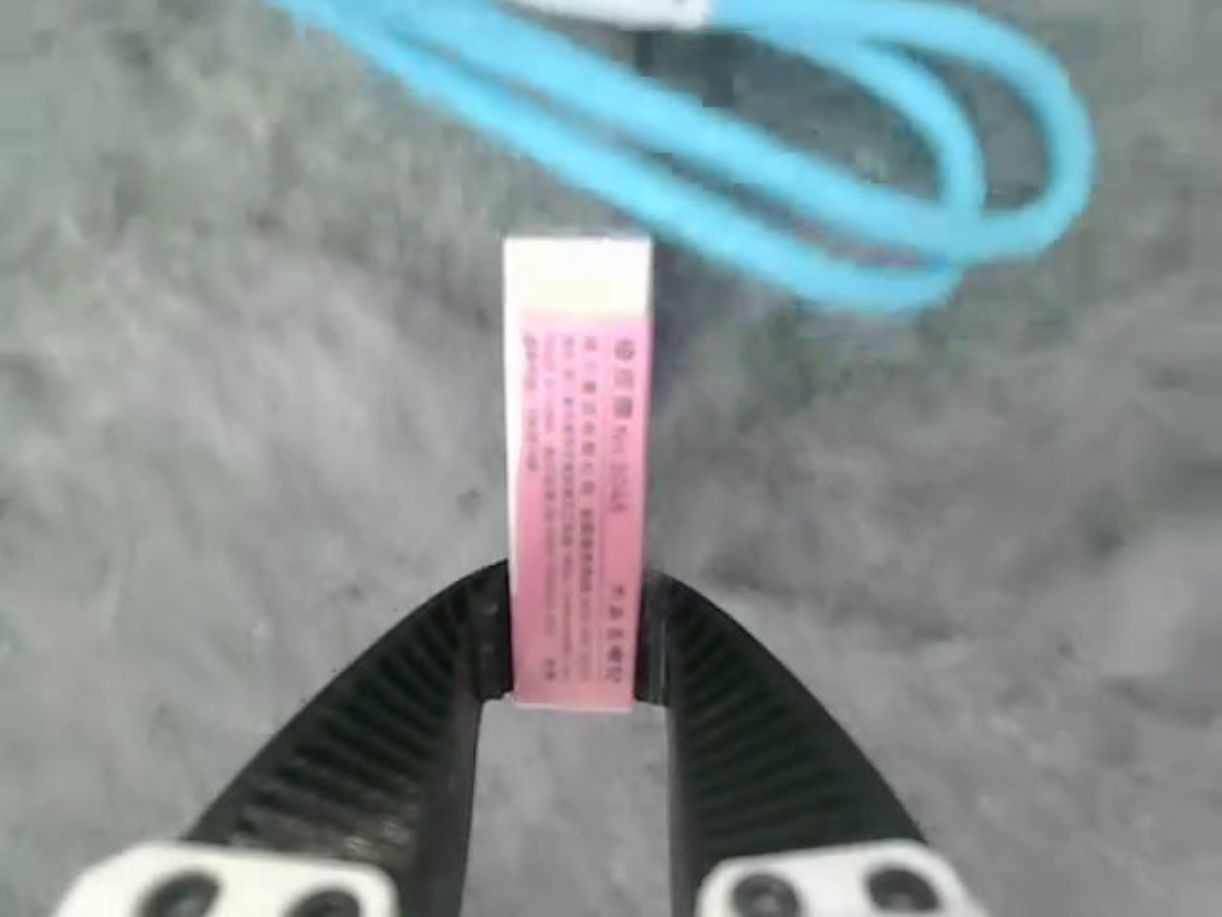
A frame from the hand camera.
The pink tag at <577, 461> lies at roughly 11.1 cm from the camera.
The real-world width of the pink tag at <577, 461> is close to 1.8 cm.
